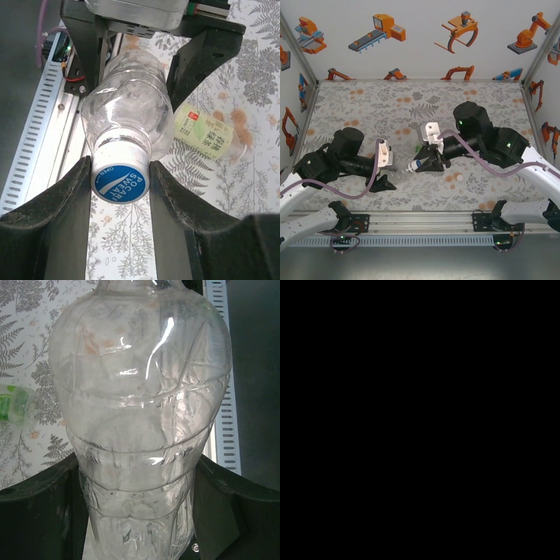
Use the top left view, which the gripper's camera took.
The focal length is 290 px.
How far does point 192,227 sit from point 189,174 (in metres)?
0.452

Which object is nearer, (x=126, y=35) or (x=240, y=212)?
(x=240, y=212)

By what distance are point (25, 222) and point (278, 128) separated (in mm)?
567

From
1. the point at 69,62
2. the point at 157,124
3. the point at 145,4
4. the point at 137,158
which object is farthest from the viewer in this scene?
the point at 69,62

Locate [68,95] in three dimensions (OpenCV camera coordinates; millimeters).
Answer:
(-135, -83, 528)

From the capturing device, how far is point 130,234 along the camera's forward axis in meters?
0.468

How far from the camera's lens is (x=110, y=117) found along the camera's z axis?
16.7cm

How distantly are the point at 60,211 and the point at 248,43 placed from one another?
628 mm

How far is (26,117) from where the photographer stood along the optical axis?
50.8cm

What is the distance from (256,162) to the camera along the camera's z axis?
0.530m

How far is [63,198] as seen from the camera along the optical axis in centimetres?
9.2

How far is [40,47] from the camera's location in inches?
21.44

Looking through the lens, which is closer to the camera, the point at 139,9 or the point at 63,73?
the point at 139,9

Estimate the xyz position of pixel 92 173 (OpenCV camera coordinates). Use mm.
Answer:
(-23, 16, 137)

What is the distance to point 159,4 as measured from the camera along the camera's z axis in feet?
0.368

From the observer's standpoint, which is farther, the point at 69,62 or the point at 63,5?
the point at 69,62

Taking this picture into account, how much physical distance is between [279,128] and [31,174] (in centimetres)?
46.2

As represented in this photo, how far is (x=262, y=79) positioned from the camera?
58.5cm

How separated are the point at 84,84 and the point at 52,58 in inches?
3.59

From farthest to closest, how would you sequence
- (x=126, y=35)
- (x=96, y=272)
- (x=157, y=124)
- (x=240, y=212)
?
1. (x=126, y=35)
2. (x=240, y=212)
3. (x=96, y=272)
4. (x=157, y=124)

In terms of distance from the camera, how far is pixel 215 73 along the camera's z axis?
1.896 feet

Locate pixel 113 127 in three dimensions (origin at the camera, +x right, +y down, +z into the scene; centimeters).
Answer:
(-1.5, -0.7, 15.8)

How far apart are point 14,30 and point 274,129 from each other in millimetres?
548
